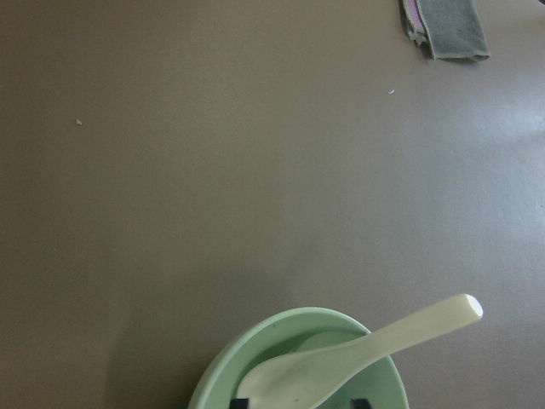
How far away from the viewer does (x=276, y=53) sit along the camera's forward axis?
32.1 centimetres

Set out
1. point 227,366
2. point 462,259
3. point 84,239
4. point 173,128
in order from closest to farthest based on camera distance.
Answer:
point 227,366, point 84,239, point 173,128, point 462,259

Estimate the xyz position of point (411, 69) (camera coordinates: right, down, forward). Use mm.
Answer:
(143, -142, 408)

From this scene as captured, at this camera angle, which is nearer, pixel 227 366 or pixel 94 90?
pixel 227 366

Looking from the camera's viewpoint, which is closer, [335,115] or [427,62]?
[335,115]

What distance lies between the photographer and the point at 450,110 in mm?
425

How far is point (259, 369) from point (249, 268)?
6.4 cm

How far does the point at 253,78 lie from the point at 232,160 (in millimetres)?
71

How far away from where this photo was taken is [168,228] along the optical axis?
24.3 cm

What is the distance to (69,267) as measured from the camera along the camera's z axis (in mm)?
212

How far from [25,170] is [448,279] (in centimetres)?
33.9

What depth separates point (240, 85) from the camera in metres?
0.296

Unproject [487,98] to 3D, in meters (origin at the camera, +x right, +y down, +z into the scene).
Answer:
(0.256, -0.129, 0.471)

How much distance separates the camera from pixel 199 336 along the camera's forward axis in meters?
0.237

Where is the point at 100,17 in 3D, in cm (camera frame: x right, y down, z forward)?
(-11.0, -12.2, 25.4)

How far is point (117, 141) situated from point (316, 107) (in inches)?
6.41

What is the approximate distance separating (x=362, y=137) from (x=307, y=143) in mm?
61

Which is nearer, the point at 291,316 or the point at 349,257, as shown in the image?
the point at 291,316

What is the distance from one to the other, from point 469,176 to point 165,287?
333mm

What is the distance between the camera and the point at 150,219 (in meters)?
0.239

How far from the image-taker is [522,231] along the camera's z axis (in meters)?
0.440

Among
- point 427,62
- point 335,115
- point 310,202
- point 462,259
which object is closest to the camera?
point 310,202

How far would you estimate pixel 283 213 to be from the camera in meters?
0.288
